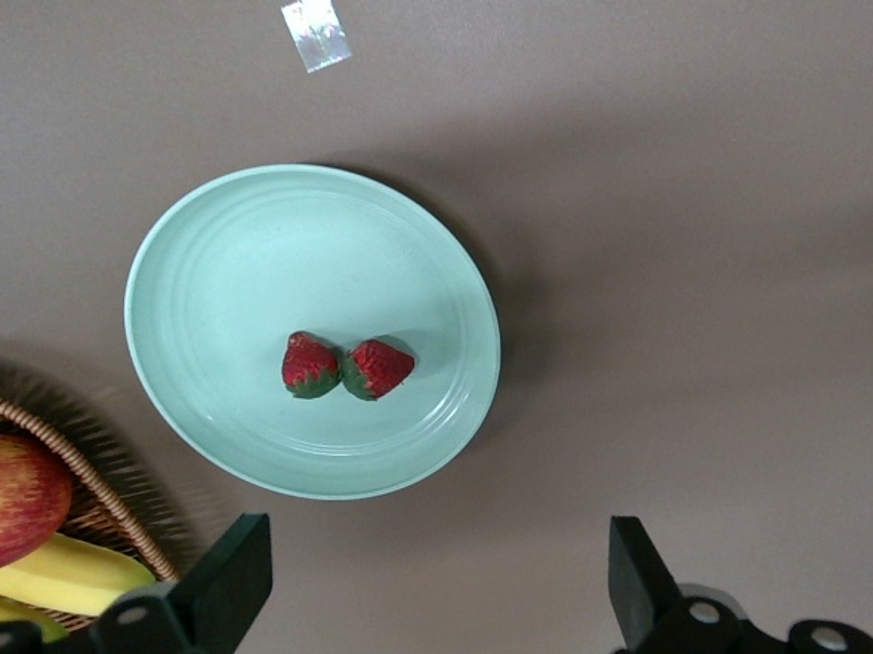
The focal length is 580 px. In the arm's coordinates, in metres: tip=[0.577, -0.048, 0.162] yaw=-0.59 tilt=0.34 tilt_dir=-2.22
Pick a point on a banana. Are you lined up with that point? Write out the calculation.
Banana: at (67, 577)
Going straight down, the gripper lands at: (463, 305)
Offset right in the image ≈ -0.244 m
Offset up in the image ≈ -0.161 m
Image right, in the arm's axes = (cos(yaw), sin(yaw)) = (cos(-0.59), sin(-0.59)) = (0.831, -0.556)
Image up, in the arm's axes = (-sin(yaw), cos(yaw)) = (0.556, 0.831)
Move = offset right * image right + offset up * image up = -0.244 * (0.831, -0.556) + (-0.161) * (0.556, 0.831) = (-0.292, 0.002) m
Target = tip + move = (0.577, -0.048) + (-0.292, 0.002) = (0.285, -0.046) m
Length of the move = sqrt((-0.292)^2 + 0.002^2) = 0.292 m
Lined up (within 0.02 m)? 0.292 >= 0.02, so no
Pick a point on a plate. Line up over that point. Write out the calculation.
Plate: at (237, 267)
Going straight down, the gripper lands at: (463, 305)
Offset right in the image ≈ -0.122 m
Offset up in the image ≈ 0.021 m
Image right, in the arm's axes = (cos(yaw), sin(yaw)) = (cos(-0.59), sin(-0.59)) = (0.831, -0.556)
Image up, in the arm's axes = (-sin(yaw), cos(yaw)) = (0.556, 0.831)
Move = offset right * image right + offset up * image up = -0.122 * (0.831, -0.556) + 0.021 * (0.556, 0.831) = (-0.090, 0.085) m
Target = tip + move = (0.577, -0.048) + (-0.090, 0.085) = (0.487, 0.037) m
Length of the move = sqrt((-0.090)^2 + 0.085^2) = 0.124 m
Lined up before moving (within 0.02 m)? 0.124 >= 0.02, so no
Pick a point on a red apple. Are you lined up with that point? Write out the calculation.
Red apple: at (22, 491)
Going straight down, the gripper lands at: (463, 305)
Offset right in the image ≈ -0.242 m
Offset up in the image ≈ -0.088 m
Image right, in the arm's axes = (cos(yaw), sin(yaw)) = (cos(-0.59), sin(-0.59)) = (0.831, -0.556)
Image up, in the arm's axes = (-sin(yaw), cos(yaw)) = (0.556, 0.831)
Move = offset right * image right + offset up * image up = -0.242 * (0.831, -0.556) + (-0.088) * (0.556, 0.831) = (-0.250, 0.061) m
Target = tip + move = (0.577, -0.048) + (-0.250, 0.061) = (0.327, 0.013) m
Length of the move = sqrt((-0.250)^2 + 0.061^2) = 0.257 m
Lined up (within 0.02 m)? 0.257 >= 0.02, so no
